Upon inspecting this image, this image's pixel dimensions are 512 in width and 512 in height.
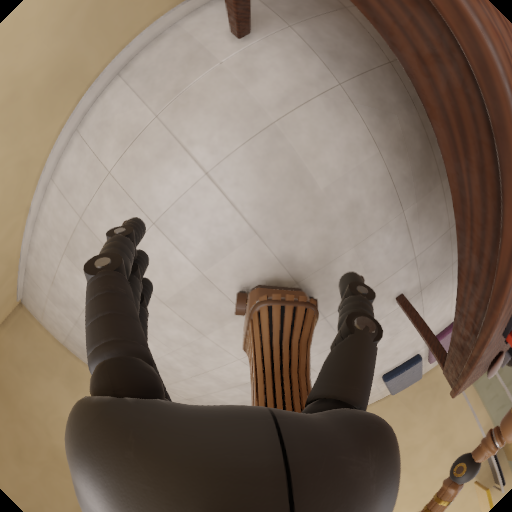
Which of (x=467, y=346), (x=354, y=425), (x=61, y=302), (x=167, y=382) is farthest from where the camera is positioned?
(x=167, y=382)

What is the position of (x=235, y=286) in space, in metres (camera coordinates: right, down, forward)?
(-0.116, 0.173, 1.171)

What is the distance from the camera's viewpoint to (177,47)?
1.828 feet

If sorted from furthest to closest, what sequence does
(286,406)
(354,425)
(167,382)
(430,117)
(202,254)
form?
(167,382) → (202,254) → (286,406) → (430,117) → (354,425)

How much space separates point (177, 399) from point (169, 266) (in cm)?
198.2

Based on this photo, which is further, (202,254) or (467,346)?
(202,254)

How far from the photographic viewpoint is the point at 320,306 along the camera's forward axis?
1.267m

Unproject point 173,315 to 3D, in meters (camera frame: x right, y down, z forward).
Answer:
(-0.552, 0.398, 1.281)

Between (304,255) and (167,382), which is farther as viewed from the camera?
(167,382)

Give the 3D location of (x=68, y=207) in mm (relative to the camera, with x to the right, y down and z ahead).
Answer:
(-1152, -298, 889)

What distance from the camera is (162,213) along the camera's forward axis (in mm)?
954

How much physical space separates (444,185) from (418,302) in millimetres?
953

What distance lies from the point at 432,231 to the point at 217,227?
1.355 metres

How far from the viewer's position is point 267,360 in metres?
0.801

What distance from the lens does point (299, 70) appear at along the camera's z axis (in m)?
0.645

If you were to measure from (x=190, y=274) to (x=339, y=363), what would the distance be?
44.61 inches

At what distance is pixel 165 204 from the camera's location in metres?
0.933

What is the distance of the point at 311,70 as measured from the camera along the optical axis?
64.2cm

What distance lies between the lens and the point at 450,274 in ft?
3.965

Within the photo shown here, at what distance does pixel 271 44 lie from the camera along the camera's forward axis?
57.8 centimetres

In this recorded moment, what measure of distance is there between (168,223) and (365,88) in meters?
1.193

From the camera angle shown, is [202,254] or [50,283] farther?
[50,283]

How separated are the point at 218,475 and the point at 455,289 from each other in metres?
2.295
